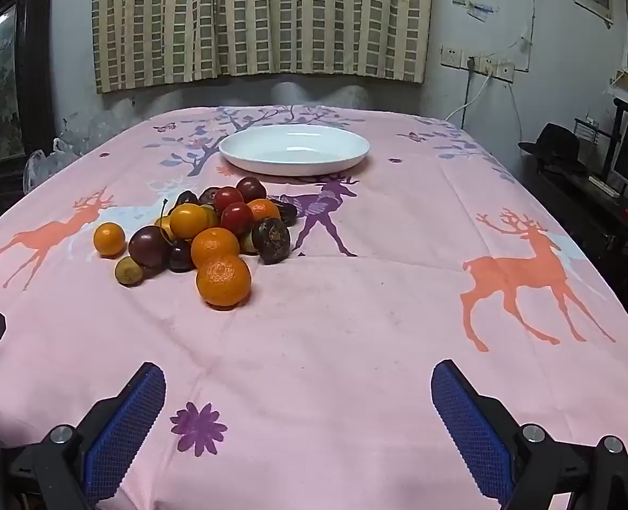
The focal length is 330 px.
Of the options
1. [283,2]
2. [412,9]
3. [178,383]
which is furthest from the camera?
[283,2]

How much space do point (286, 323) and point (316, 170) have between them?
0.27m

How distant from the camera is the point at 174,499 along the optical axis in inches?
4.78

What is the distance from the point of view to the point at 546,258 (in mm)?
320

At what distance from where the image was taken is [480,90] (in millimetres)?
1149

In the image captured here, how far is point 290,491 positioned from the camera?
0.13 m

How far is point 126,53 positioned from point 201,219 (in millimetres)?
1301

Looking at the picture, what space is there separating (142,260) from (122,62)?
134.9 centimetres

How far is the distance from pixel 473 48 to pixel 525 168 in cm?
58.1

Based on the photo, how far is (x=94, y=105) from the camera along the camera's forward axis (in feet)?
4.17

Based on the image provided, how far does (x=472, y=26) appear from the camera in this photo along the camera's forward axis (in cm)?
100.1

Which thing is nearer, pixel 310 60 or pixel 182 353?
pixel 182 353

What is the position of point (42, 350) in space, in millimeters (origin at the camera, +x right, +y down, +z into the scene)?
(-220, 75, 193)

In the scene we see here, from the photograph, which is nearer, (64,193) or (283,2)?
(64,193)

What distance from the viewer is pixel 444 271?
307 millimetres

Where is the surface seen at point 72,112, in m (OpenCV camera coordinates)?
(-1.267, -0.783, 1.287)

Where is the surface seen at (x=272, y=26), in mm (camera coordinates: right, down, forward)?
(-145, -870, 1027)

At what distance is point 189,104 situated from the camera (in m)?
1.28

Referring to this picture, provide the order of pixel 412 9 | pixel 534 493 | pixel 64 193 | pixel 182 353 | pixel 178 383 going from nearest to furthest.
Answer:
pixel 534 493, pixel 178 383, pixel 182 353, pixel 64 193, pixel 412 9

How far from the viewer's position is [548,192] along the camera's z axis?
1.07 m

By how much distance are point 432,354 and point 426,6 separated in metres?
1.23

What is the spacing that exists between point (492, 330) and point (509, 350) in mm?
24

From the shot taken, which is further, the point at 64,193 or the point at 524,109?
the point at 524,109
